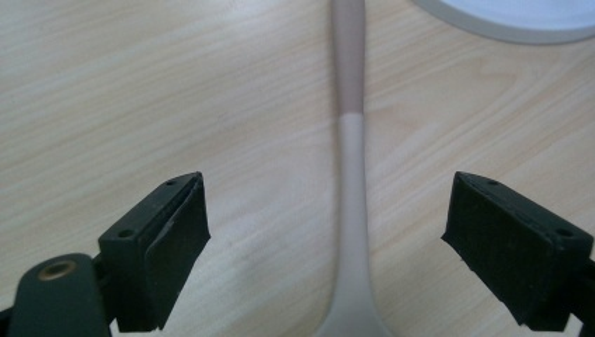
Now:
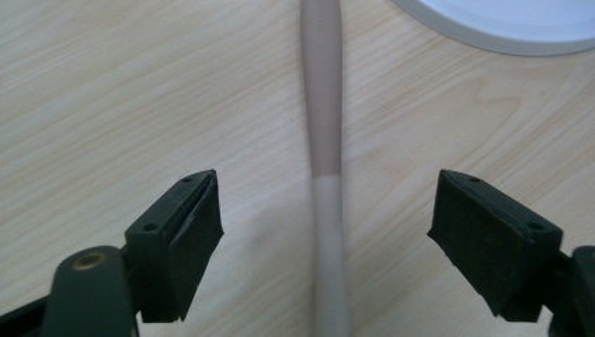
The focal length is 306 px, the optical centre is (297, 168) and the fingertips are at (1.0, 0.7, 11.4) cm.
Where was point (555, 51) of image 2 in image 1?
[544, 38]
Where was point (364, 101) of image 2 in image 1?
[381, 69]
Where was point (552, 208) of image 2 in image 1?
[546, 164]
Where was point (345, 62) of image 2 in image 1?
[367, 38]
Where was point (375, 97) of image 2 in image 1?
[391, 66]
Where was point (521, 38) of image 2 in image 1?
[515, 25]
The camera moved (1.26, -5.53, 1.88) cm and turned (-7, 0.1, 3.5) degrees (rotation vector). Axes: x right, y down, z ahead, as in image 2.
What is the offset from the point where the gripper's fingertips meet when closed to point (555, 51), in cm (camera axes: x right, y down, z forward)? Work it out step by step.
In image 1: (544, 38)
Lens distortion: small
Without the rotation = (544, 38) rotated by (7, -0.1, -3.5) degrees = (549, -25)
Shift in y = -25 - 51 = -76 px
Pixels from centre = -25 - 168 = -193 px
Depth = (focal length · move down - pixels from centre · move ahead) / shift = (306 · (-5.53) - (-193) · 1.88) / (-76) = (-1692.18 - (-362.84)) / (-76) = -1329.34 / (-76) = 17.5 cm
Right of the camera ≈ 14.9 cm
Down from the camera ≈ -6.8 cm
From the fingertips = (right, down, depth) - fingertips = (14.9, -6.8, 17.5) - (1.0, 0.7, 11.4) = (13.9, -7.5, 6.1) cm
Would closing now pinch that exact spot? no
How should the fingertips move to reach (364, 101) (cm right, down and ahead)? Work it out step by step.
In image 1: (381, 69)
Lens distortion: small
Without the rotation = (381, 69) rotated by (7, -0.1, -3.5) degrees = (377, 21)
Shift in y = 21 - 101 = -80 px
Pixels from centre = 21 - 168 = -147 px
Depth = (focal length · move down - pixels from centre · move ahead) / shift = (306 · (-5.53) - (-147) · 1.88) / (-80) = (-1692.18 - (-276.36)) / (-80) = -1415.82 / (-80) = 17.7 cm
Right of the camera = (x - centre x) · depth / focal length = (364 - 297) · 17.7 / 306 = 3.9 cm
Down from the camera = (y - centre y) · depth / focal length = (101 - 168) · 17.7 / 306 = -3.9 cm
From the fingertips = (right, down, depth) - fingertips = (3.9, -3.9, 17.7) - (1.0, 0.7, 11.4) = (2.9, -4.6, 6.3) cm
Would closing now pinch that exact spot? no
